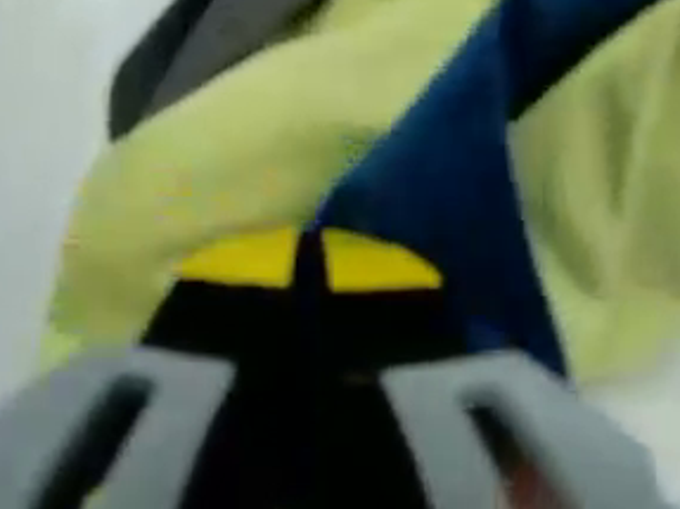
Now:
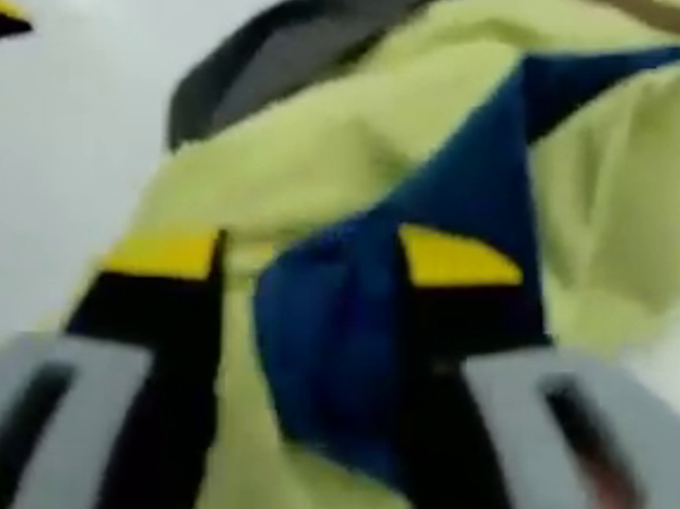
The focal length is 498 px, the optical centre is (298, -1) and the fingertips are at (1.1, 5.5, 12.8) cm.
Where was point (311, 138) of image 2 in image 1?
[260, 114]
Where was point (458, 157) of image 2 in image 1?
[430, 124]
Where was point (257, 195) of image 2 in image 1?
[203, 186]
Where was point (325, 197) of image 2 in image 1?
[280, 183]
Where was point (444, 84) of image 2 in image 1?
[412, 35]
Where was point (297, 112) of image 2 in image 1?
[243, 84]
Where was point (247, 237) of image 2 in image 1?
[193, 238]
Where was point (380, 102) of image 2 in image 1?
[338, 64]
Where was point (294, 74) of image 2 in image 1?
[244, 39]
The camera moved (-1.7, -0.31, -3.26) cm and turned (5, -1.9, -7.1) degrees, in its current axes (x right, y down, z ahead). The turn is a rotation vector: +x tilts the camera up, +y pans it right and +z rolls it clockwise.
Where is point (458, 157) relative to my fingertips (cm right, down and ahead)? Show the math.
Match in image 1: (430, 124)
Lens distortion: too large to triangulate
Estimated depth: about 13.3 cm
Right of the camera: about 4.6 cm
Down from the camera: about 4.6 cm
Offset = (right, down, depth) - fingertips = (4.6, 4.6, 13.3) - (1.1, 5.5, 12.8) = (3.5, -0.9, 0.5) cm
Is that point where the fingertips would close? maybe
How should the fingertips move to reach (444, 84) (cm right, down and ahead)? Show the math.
Match in image 1: (412, 35)
Lens distortion: too large to triangulate
Estimated depth: about 20.0 cm
Right of the camera: about 6.1 cm
Down from the camera: about 3.5 cm
Offset = (right, down, depth) - fingertips = (6.1, 3.5, 20.0) - (1.1, 5.5, 12.8) = (5.0, -2.0, 7.2) cm
Is that point where the fingertips would close? no
